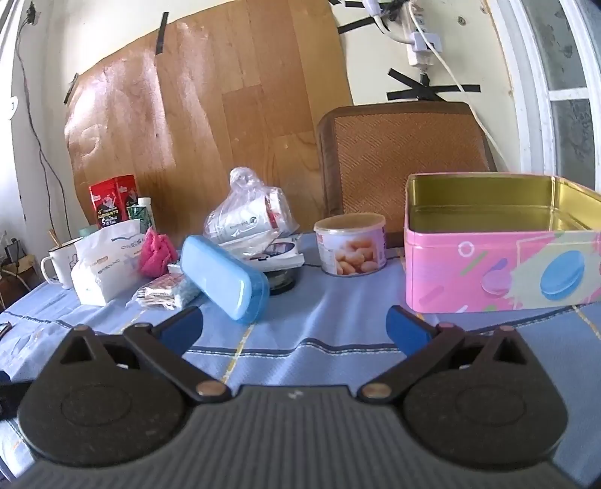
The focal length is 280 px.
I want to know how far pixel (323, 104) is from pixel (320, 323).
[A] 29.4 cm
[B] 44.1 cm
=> B
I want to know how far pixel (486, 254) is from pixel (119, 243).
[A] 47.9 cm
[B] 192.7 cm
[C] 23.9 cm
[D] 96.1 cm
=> A
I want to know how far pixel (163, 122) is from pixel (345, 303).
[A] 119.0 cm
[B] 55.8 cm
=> B
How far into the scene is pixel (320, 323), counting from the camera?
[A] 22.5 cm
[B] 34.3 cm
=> A
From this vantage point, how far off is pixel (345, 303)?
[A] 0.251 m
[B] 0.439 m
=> A
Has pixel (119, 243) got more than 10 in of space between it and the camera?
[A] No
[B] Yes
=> B
